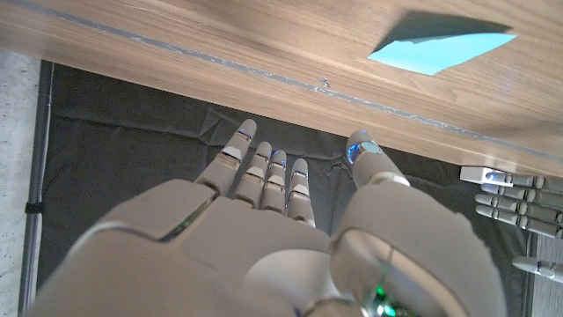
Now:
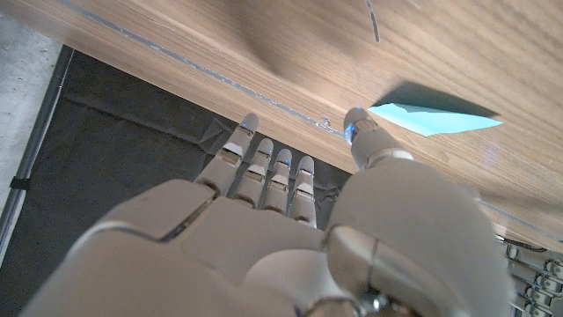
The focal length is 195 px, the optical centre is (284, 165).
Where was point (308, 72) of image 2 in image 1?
[301, 27]
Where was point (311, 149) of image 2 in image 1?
[311, 120]
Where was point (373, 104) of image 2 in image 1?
[374, 49]
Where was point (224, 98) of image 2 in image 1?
[216, 82]
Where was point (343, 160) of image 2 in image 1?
[345, 125]
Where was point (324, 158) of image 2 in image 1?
[325, 128]
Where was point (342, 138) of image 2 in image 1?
[344, 100]
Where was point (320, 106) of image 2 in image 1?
[317, 66]
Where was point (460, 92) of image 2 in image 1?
[468, 10]
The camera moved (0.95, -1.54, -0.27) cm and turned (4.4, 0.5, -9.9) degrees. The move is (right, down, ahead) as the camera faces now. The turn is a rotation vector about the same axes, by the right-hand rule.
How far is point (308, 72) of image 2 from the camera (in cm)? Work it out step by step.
In image 1: (301, 27)
Lens distortion: small, but non-square pixels can throw off triangulation
Estimated depth: about 19.5 cm
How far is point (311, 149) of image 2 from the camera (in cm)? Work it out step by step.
In image 1: (311, 120)
Lens distortion: small
With the camera's turn undone = (311, 120) rotated by (-4.4, -0.5, 9.9) degrees = (315, 141)
Shift in y = 141 - 149 = -8 px, too small to triangulate
Estimated depth: about 50.5 cm
